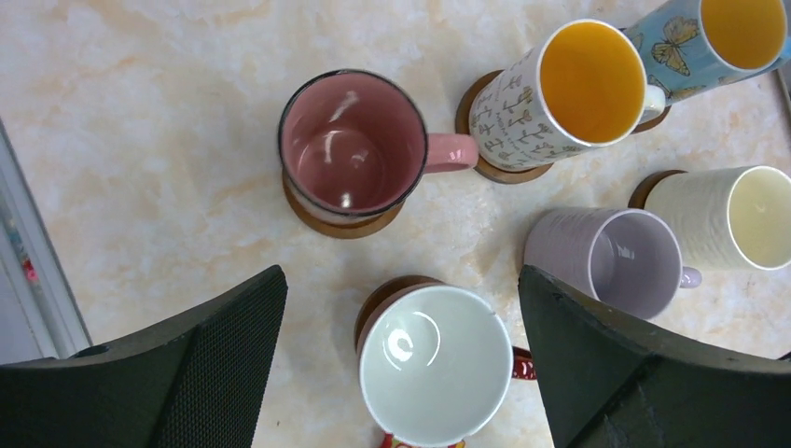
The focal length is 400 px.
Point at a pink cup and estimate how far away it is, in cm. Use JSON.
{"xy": [358, 147], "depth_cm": 34.2}
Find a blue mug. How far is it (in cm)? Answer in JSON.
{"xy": [707, 46], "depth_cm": 29.6}
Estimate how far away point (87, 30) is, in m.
0.315
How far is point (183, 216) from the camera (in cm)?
32.6
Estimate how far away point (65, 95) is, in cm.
31.0
